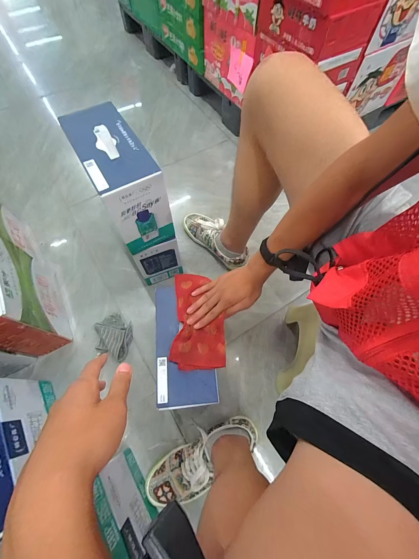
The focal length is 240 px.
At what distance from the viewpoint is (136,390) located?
2.245ft

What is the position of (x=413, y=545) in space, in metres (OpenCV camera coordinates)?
(0.166, 0.216, 0.197)

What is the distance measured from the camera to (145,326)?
756mm

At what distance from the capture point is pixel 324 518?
0.216 metres

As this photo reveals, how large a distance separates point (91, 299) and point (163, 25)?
124.8 cm

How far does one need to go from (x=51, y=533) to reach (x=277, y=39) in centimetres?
110.2

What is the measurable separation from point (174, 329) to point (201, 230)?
39.7cm

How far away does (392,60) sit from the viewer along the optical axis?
829 millimetres

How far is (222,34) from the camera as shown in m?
0.886

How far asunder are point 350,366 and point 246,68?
3.440 ft

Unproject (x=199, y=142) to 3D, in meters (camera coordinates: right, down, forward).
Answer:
(-0.046, -0.640, 1.130)

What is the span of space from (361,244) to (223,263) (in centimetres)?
51.0

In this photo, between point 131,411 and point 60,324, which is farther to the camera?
point 60,324

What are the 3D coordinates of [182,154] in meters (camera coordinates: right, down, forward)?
(-0.118, -0.541, 1.051)

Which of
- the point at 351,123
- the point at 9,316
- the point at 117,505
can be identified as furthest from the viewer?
the point at 9,316

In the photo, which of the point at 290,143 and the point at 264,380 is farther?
the point at 264,380

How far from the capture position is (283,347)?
0.743 m

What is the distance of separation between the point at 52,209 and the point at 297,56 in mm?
966

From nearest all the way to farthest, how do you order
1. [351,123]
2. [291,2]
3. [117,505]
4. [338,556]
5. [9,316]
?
[338,556] → [351,123] → [117,505] → [9,316] → [291,2]

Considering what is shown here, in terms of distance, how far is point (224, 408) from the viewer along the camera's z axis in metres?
0.663

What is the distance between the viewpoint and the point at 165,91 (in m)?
1.156

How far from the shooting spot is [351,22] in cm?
64.0

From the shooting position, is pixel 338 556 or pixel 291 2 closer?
pixel 338 556
